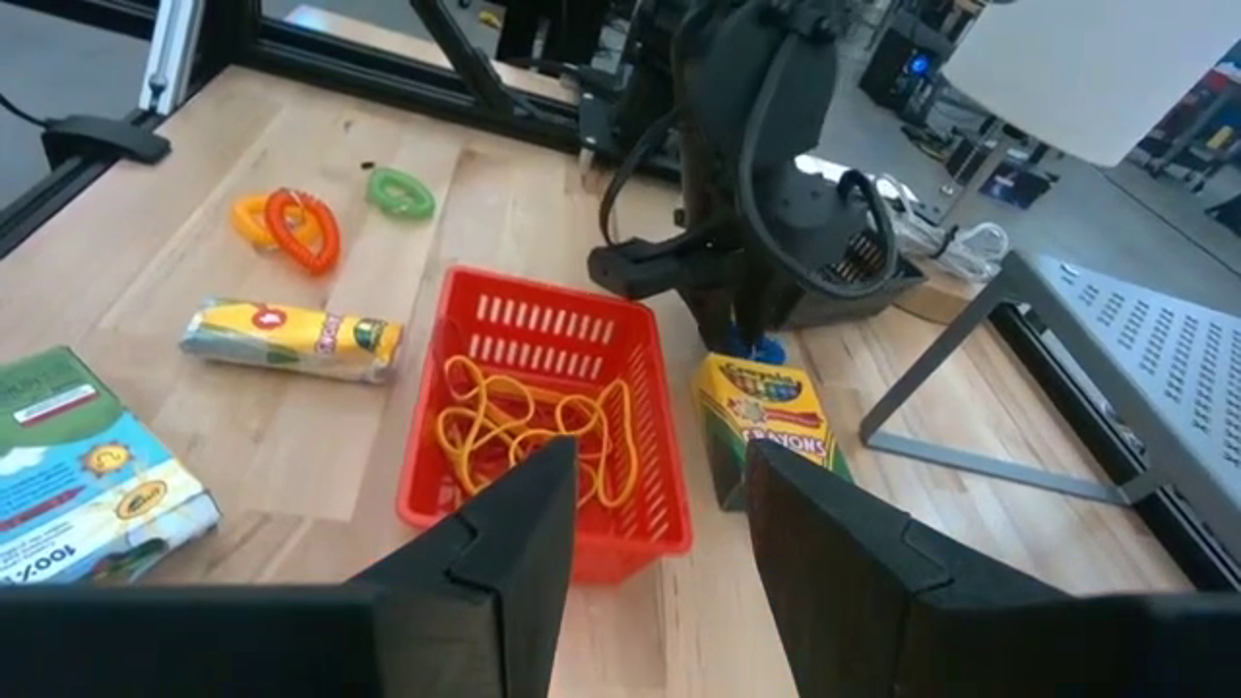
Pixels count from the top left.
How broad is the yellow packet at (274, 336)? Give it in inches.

1.2 inches or so.

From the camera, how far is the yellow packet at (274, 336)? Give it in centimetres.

Maybe 30.0 centimetres.

